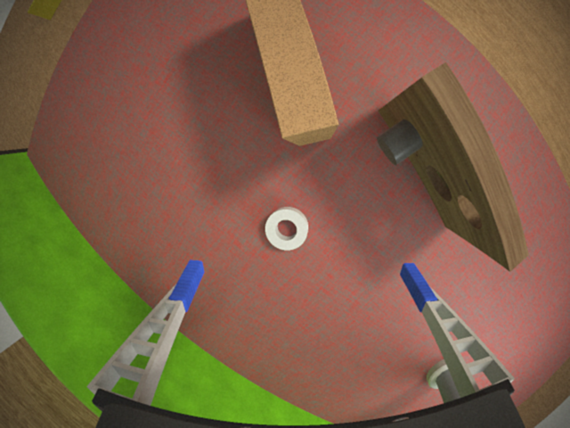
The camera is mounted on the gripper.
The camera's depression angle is 75 deg.
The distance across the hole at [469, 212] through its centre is 0.045 m.
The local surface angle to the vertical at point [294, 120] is 90 deg.
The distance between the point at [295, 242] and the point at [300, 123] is 0.215 m.
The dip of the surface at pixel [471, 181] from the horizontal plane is 89 deg.
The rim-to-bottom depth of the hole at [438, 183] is 0.015 m.
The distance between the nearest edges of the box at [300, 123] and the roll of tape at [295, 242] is 0.091 m.
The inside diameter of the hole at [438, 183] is 0.054 m.
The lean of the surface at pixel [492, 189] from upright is 90 deg.
